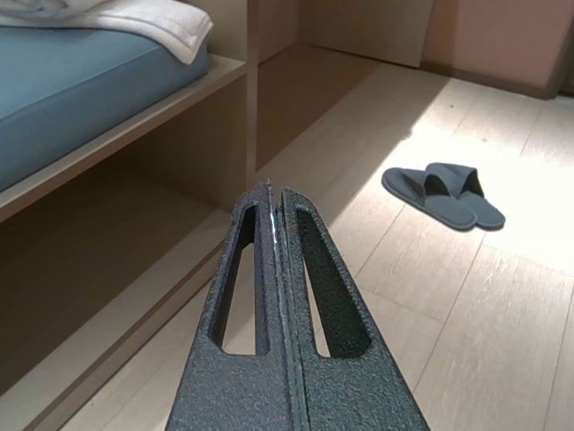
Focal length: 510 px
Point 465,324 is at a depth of 100.6 cm.
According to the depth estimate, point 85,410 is 79.0 cm from the camera.
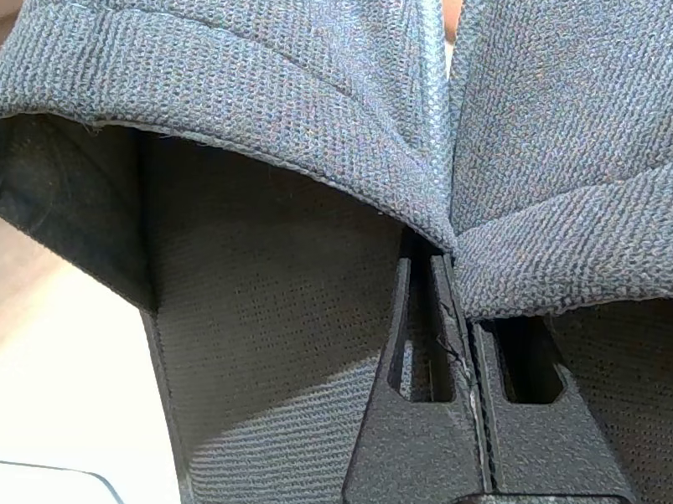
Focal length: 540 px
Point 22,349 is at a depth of 79.7 cm.
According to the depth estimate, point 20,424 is 74.0 cm from the camera.
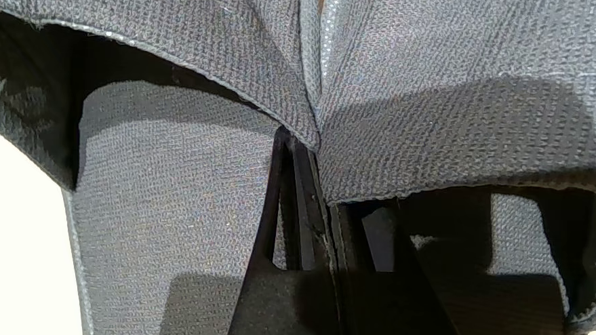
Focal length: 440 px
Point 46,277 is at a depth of 25.6 cm.
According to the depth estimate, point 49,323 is 25.6 cm from the camera.
